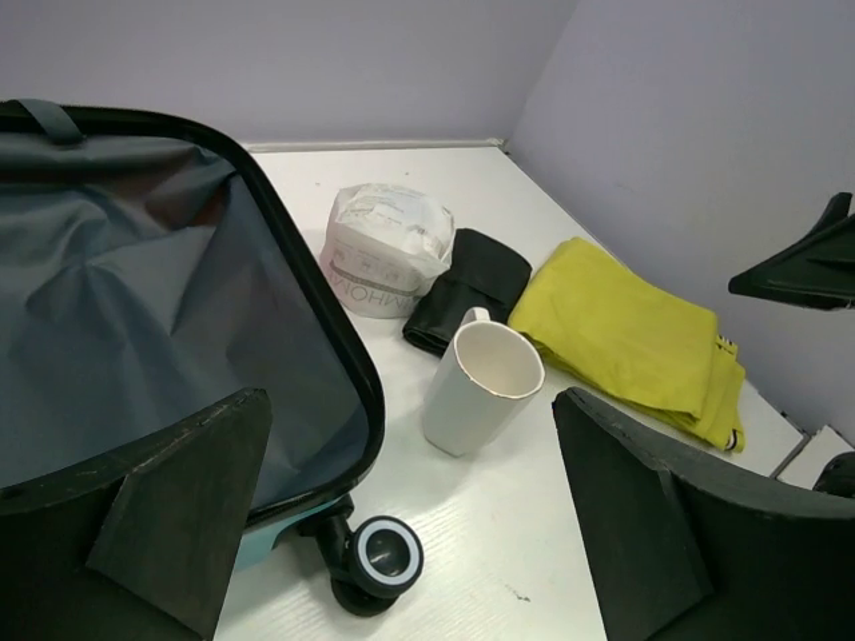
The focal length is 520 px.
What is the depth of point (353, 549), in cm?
35.3
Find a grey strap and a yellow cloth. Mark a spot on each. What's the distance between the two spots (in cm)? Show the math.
Grey strap: at (48, 114), depth ~ 44.3 cm
Yellow cloth: at (636, 341), depth ~ 66.7 cm
Offset across the image ~ 62.4 cm
Depth offset = 66.7 - 44.3 = 22.4 cm
Distance = sqrt(offset across the image**2 + depth offset**2) = sqrt(62.4**2 + 22.4**2) = 66.3 cm
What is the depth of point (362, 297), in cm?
55.9
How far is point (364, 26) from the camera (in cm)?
70.4
